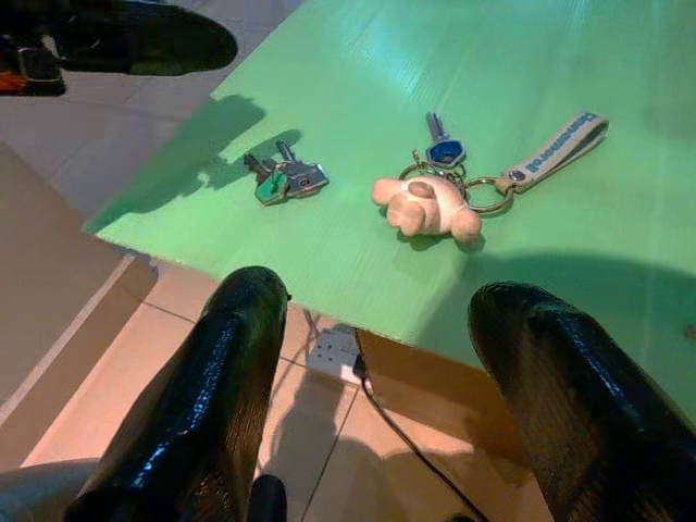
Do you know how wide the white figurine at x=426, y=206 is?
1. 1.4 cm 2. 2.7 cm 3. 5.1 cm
2. 2.7 cm
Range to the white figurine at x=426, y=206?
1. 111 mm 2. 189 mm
2. 189 mm
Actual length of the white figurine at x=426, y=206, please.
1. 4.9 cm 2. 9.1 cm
1. 4.9 cm
